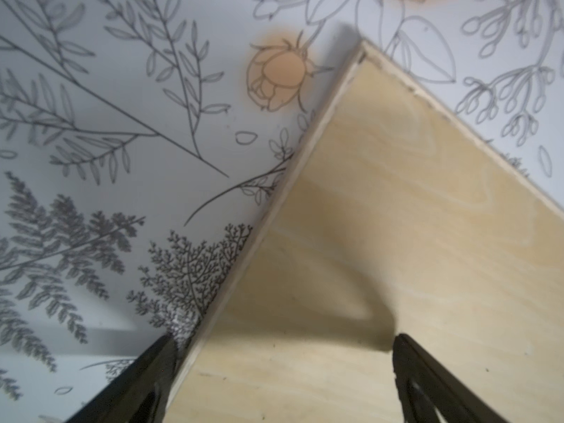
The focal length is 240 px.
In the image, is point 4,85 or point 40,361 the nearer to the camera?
point 4,85

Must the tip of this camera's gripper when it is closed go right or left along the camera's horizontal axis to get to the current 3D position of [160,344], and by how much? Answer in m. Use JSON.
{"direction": "left", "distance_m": 0.046}

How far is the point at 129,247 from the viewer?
8.4 centimetres

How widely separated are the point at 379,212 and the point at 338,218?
0.052 feet

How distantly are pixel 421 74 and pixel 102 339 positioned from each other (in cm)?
14.8

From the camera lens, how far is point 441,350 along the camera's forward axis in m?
0.108

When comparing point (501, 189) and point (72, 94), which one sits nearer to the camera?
point (72, 94)

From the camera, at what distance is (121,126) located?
74 mm

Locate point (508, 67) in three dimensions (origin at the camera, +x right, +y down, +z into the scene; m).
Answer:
(0.078, -0.047, 0.082)

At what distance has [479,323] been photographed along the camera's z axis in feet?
0.352

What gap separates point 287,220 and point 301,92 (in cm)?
4.0

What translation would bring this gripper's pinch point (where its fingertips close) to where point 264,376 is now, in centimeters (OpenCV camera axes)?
(-0.7, 1.6, 0.6)

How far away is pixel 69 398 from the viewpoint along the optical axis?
0.325 ft

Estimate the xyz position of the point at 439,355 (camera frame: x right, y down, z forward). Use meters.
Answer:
(0.071, 0.061, 0.108)

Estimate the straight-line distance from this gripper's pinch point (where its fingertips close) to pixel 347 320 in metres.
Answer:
0.029

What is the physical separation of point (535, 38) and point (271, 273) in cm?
11.9

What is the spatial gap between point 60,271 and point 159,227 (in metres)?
0.038

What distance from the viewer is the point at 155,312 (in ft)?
0.304

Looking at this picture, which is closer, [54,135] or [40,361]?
[54,135]

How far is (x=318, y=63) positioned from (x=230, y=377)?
0.381ft

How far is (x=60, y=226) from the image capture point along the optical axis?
0.080 m

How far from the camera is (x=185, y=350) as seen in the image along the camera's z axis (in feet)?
0.326

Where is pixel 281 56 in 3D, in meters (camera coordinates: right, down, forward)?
(0.000, -0.045, 0.073)

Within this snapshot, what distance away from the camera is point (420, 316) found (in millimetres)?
102

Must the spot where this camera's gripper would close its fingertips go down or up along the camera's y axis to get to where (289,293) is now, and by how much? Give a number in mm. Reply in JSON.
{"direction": "up", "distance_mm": 20}
